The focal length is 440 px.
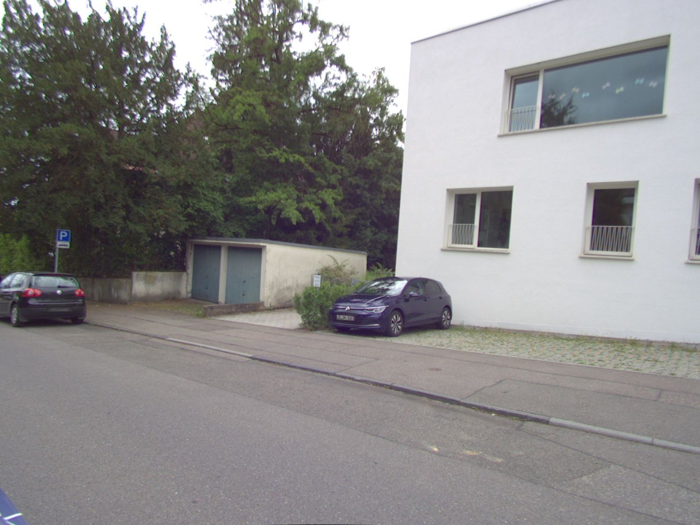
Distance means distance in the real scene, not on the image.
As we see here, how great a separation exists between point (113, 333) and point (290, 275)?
24.2 ft

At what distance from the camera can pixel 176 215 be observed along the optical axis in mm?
15901

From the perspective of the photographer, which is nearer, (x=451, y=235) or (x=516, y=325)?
(x=516, y=325)

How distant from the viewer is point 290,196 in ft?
65.6

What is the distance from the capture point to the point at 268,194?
62.1ft

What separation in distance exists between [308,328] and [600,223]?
8.14 m

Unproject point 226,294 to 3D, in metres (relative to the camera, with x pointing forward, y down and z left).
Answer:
(17.37, 1.26, 4.98)

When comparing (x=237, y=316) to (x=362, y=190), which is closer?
(x=237, y=316)

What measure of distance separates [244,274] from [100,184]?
289 inches

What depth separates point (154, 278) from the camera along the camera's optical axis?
58.5 ft

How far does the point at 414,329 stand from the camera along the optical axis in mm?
12155

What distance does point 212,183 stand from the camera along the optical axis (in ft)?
61.8

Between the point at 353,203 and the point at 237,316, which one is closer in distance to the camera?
the point at 237,316

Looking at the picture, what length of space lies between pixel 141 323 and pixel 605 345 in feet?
39.0

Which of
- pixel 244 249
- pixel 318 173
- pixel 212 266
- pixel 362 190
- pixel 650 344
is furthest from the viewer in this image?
pixel 362 190

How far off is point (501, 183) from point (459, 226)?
187 cm

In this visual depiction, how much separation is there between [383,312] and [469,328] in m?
3.91

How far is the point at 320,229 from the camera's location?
79.5 ft

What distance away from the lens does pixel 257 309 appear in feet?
51.0

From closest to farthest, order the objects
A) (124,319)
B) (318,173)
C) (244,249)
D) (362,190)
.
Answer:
(124,319) → (244,249) → (318,173) → (362,190)

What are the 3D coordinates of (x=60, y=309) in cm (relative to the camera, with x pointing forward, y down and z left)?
(1158, 124, 798)

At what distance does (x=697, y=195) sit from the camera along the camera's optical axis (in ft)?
34.6

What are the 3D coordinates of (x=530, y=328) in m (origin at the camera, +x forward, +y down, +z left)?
(12.54, 1.78, -5.01)
